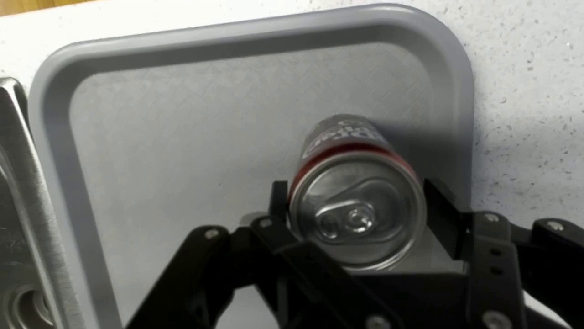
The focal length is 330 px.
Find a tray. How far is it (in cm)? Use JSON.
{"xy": [175, 112], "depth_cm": 24.2}
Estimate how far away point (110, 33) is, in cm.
23.7
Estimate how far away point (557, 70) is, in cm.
20.5
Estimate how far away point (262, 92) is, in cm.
23.0
